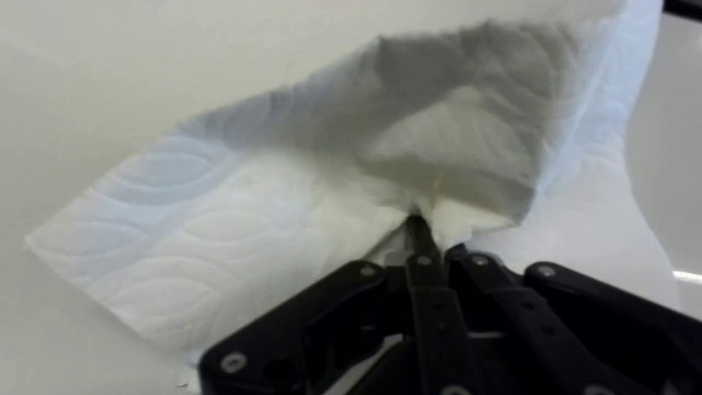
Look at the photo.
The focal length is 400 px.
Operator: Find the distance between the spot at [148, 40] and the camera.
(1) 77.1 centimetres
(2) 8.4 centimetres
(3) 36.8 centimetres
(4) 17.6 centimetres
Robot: 4
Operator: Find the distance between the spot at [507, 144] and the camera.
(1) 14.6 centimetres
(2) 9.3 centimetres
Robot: 1
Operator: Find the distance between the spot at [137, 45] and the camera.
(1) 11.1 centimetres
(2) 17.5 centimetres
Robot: 2
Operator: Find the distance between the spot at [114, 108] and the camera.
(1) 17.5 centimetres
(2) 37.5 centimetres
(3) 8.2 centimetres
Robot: 1
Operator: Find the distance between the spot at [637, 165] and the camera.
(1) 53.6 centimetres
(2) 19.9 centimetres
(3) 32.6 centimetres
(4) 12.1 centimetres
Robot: 2
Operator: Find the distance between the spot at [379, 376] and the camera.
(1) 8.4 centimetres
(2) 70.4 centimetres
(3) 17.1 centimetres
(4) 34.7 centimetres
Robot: 1
